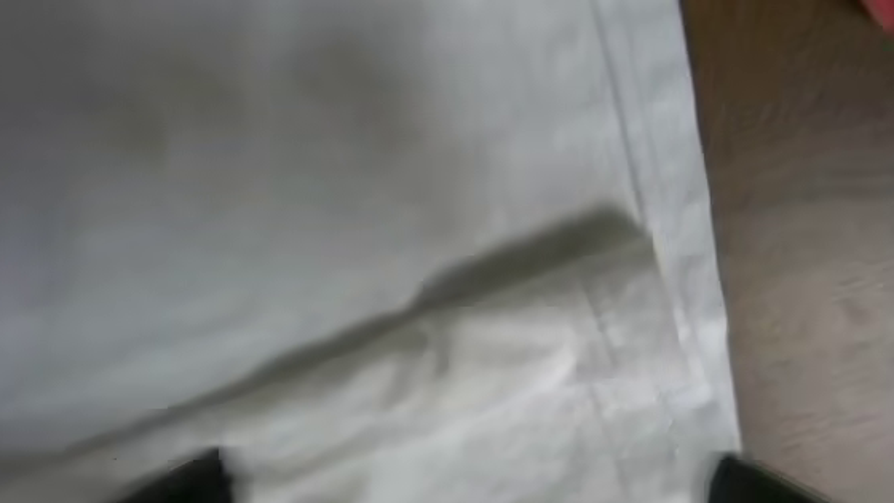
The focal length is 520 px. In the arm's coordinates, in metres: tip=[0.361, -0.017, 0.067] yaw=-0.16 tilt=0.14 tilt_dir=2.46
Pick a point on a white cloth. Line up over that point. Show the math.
White cloth: at (248, 160)
Going straight down, the gripper lands at: (500, 303)
Gap right in the picture ≈ -0.082 m
Gap up in the picture ≈ 0.045 m
Picture right, in the arm's axes = (cos(yaw), sin(yaw)) = (cos(-0.16), sin(-0.16)) = (0.987, -0.159)
Picture up, in the arm's axes = (-sin(yaw), cos(yaw)) = (0.159, 0.987)
Move = gap right · picture right + gap up · picture up = -0.082 · (0.987, -0.159) + 0.045 · (0.159, 0.987) = (-0.074, 0.057) m
New position = tip + move = (0.361, -0.017) + (-0.074, 0.057) = (0.287, 0.040) m
Distance to move = √((-0.074)² + 0.057²) = 0.093 m
Lined up already (within 0.02 m)? 0.093 ≥ 0.02, so no
